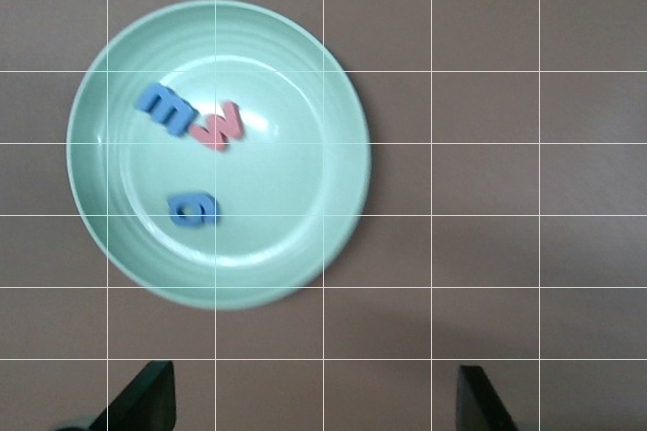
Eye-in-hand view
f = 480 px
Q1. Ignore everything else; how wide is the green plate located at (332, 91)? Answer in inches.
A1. 7.8 inches

